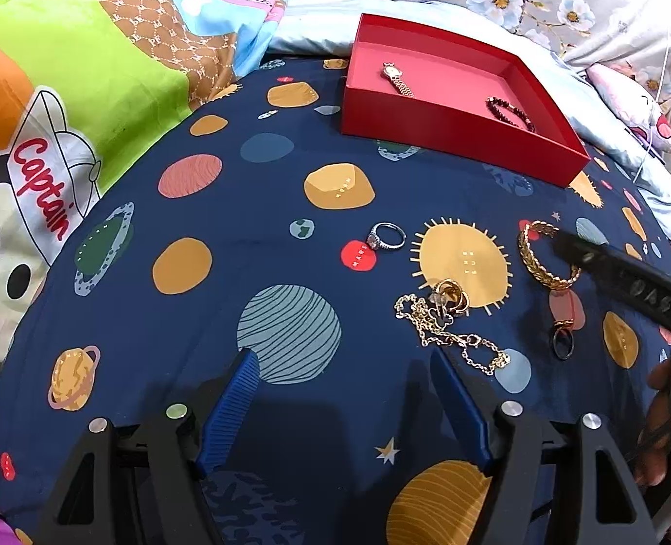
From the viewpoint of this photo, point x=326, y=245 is 16.2 cm away.
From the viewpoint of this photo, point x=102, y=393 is 10.2 cm away.
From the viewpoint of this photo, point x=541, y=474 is 9.8 cm away.
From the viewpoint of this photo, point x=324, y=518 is 8.9 cm away.
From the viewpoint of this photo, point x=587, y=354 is 13.6 cm away.
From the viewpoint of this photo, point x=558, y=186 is 23.2 cm away.
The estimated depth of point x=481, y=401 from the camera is 7.5 cm.
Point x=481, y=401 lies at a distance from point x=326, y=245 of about 11.3 cm.
